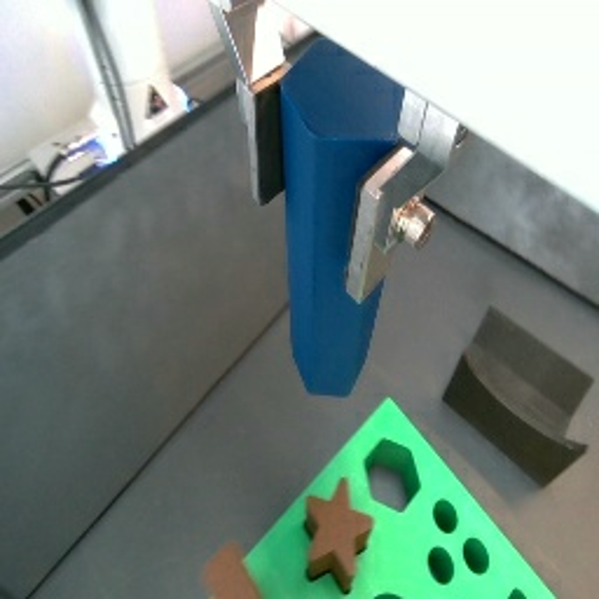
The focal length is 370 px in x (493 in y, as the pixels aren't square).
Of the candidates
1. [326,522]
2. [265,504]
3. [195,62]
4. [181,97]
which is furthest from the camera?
[195,62]

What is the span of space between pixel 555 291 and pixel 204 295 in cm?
47.6

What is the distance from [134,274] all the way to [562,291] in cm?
55.8

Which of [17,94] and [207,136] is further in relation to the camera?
[17,94]

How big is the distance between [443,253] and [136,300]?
16.68 inches

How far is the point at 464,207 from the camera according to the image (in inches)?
22.21

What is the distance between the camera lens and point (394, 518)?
1.066 ft

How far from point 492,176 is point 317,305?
19.37 inches

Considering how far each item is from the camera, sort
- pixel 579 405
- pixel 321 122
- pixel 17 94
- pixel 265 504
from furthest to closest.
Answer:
pixel 17 94 > pixel 579 405 > pixel 265 504 > pixel 321 122

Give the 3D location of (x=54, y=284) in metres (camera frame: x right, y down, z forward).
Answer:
(-0.234, -0.013, 0.357)

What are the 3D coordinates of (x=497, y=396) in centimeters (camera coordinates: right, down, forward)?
(20.9, 7.2, 37.0)

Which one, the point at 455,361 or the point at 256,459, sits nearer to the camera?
the point at 256,459

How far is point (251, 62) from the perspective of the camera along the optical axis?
0.131 metres

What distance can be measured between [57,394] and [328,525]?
0.277m

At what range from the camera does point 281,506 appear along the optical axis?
1.250 feet

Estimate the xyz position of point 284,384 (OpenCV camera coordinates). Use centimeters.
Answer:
(-1.0, 7.6, 44.8)

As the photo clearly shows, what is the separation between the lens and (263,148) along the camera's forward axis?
5.81 inches

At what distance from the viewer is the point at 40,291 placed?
35.1cm

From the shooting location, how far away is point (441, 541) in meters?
0.315

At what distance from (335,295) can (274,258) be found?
1.069ft

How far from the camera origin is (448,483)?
338mm

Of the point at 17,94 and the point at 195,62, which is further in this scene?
the point at 195,62

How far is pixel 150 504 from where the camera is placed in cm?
38.5
